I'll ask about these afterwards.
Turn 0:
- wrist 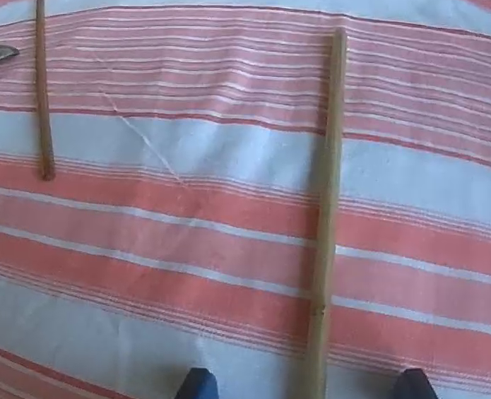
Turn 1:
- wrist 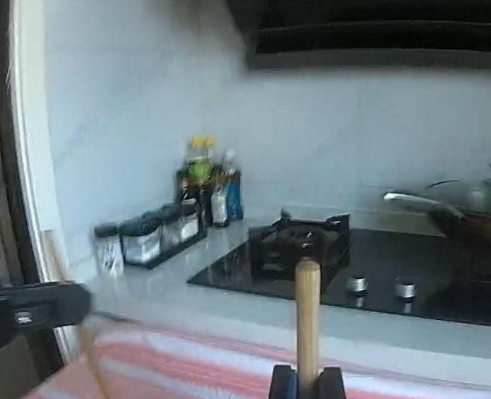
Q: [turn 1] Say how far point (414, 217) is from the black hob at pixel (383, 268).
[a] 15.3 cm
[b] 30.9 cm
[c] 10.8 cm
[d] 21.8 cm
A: b
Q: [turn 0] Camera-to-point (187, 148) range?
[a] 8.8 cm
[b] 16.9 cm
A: b
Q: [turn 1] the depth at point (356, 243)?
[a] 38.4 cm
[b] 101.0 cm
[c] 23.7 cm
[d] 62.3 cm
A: b
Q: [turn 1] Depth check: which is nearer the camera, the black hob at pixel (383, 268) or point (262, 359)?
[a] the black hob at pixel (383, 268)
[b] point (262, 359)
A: b
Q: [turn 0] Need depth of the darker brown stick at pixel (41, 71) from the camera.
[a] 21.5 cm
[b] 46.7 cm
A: a
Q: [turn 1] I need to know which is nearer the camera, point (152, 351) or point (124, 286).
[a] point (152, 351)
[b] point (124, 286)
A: a
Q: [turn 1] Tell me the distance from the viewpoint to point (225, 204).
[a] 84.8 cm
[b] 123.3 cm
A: b
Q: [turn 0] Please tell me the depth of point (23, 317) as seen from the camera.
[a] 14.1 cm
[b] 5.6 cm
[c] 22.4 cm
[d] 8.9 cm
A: a
